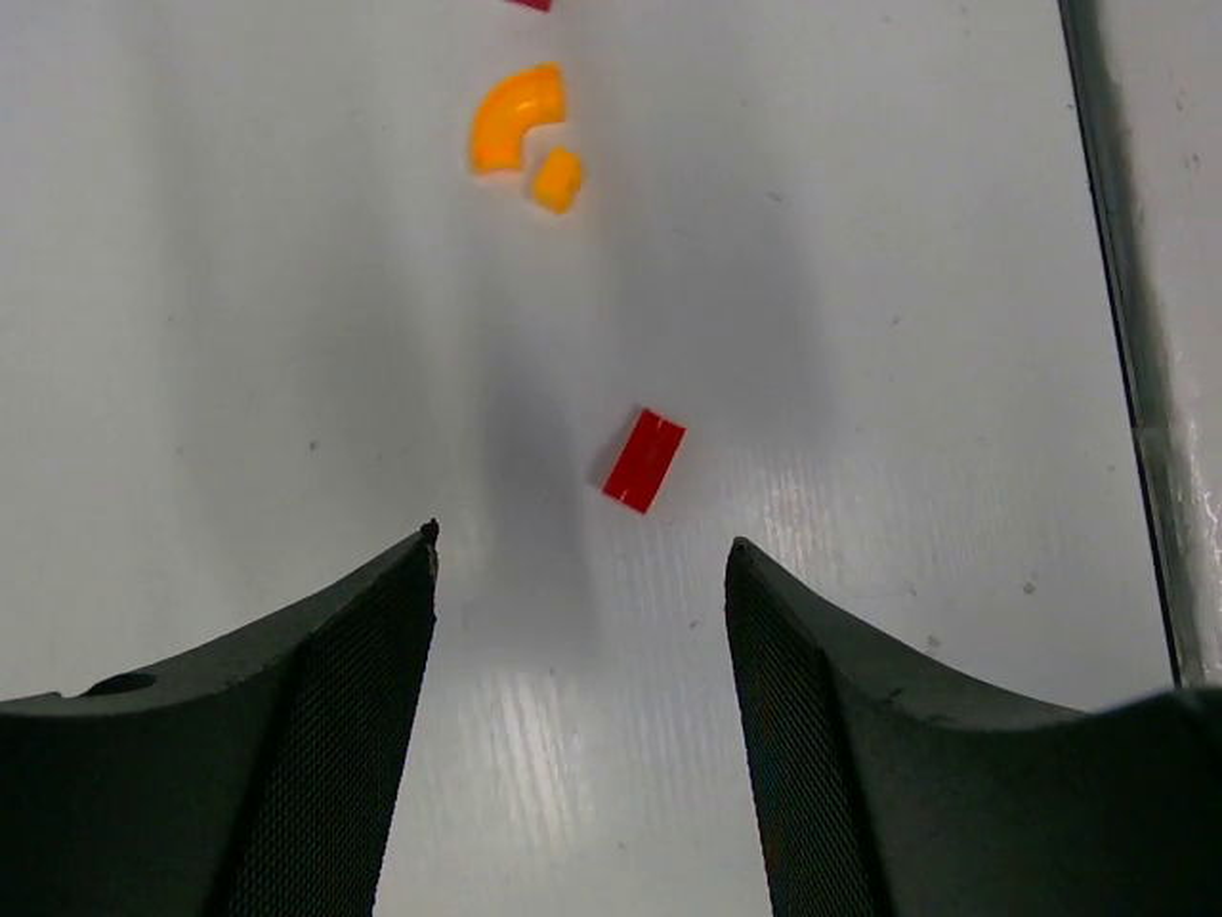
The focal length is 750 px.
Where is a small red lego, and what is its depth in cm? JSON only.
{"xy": [634, 482], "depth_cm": 24.8}
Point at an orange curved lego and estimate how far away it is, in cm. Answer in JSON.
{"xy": [527, 100], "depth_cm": 24.7}
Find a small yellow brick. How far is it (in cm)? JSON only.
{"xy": [558, 182], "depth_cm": 24.0}
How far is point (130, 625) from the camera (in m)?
0.251
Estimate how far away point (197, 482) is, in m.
0.251
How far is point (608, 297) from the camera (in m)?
0.255
